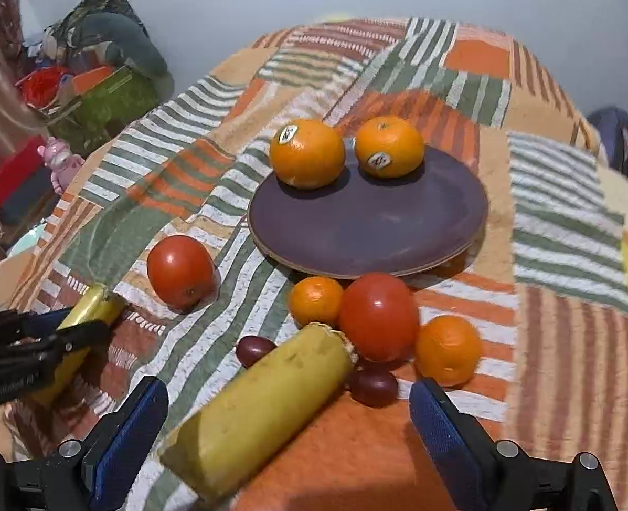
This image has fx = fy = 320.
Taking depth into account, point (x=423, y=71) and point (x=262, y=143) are 30 cm apart.
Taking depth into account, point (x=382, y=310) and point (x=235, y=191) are 19 cm apart.
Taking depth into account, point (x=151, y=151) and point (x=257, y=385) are 37 cm apart.
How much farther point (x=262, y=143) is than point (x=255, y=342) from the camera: 15 cm.
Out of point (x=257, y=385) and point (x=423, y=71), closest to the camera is point (x=257, y=385).
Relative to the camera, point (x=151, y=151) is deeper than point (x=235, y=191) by 9 cm.
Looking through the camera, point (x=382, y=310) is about 15 cm away.
